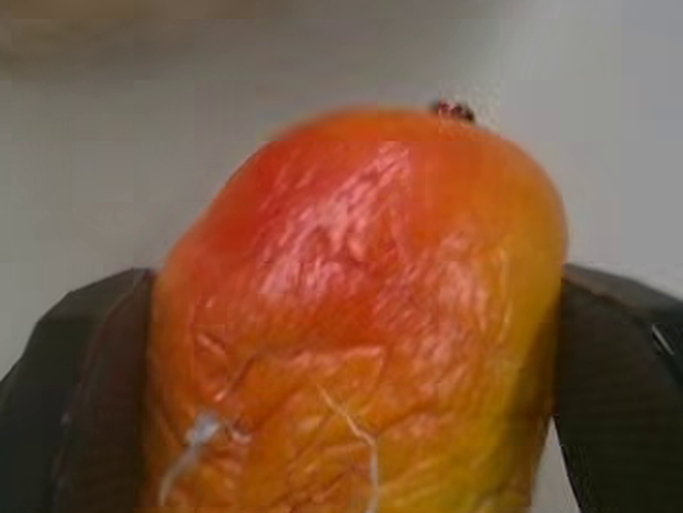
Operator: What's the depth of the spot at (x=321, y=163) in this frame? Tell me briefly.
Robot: The spot at (x=321, y=163) sits about 0.084 m away.
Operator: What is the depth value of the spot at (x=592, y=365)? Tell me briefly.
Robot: Roughly 0.083 m from the viewpoint.
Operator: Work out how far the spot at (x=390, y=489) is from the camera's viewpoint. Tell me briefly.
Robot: About 0.075 m.
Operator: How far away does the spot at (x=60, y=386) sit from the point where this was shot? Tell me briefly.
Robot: 0.066 m.
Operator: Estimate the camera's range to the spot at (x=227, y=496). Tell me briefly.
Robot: The spot at (x=227, y=496) sits about 0.075 m away.
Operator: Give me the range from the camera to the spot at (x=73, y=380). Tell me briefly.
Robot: About 0.066 m from the camera.
